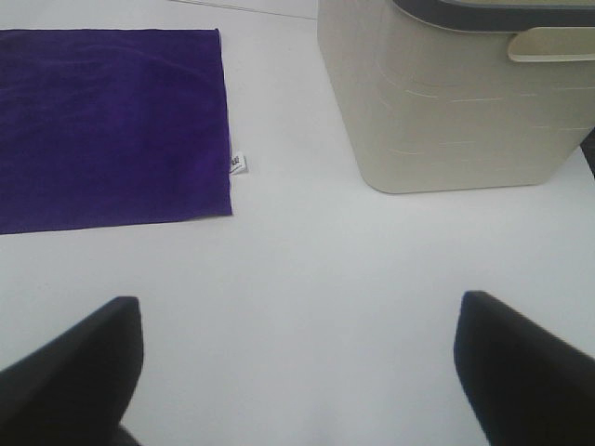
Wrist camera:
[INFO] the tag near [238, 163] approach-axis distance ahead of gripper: 0.36 m
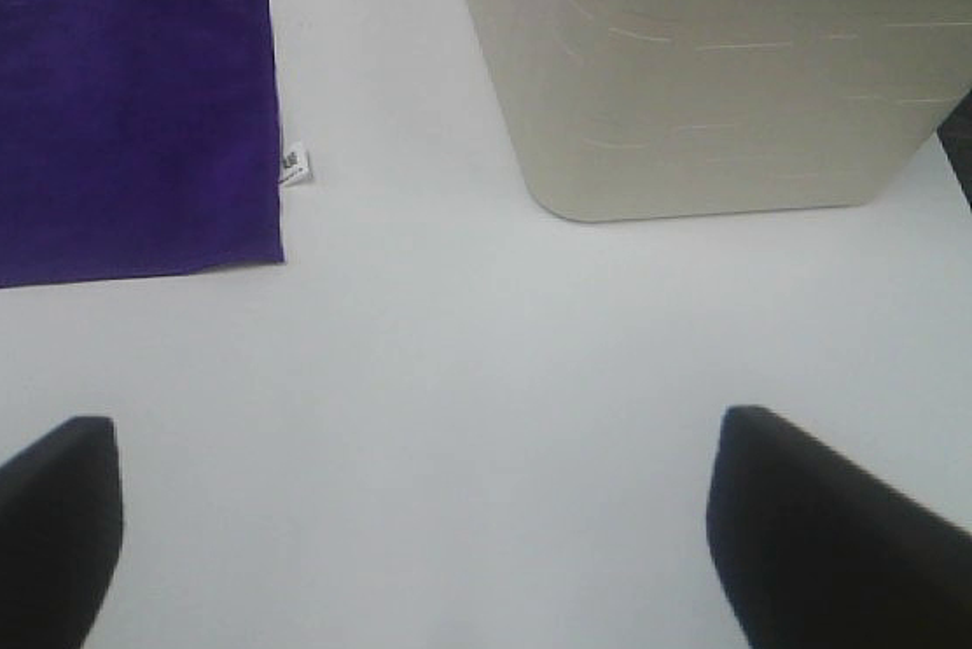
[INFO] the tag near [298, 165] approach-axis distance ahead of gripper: 0.36 m
